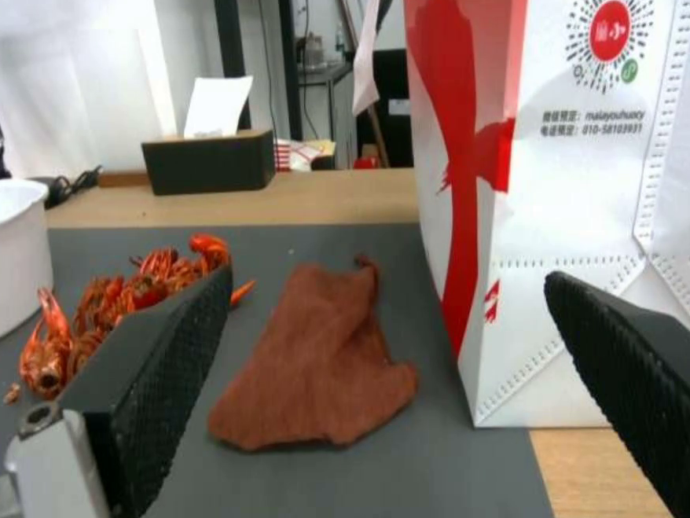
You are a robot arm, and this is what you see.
Need to know the nearer one: the point at (115,442) or the point at (511,460).
A) the point at (115,442)
B) the point at (511,460)
A) the point at (115,442)
Need to know the nearer one: the point at (556,513) or the point at (581,316).
A) the point at (556,513)
B) the point at (581,316)
B) the point at (581,316)
Need to know the nearer one: the point at (271,235) or the point at (661,206).
A) the point at (271,235)
B) the point at (661,206)
B) the point at (661,206)
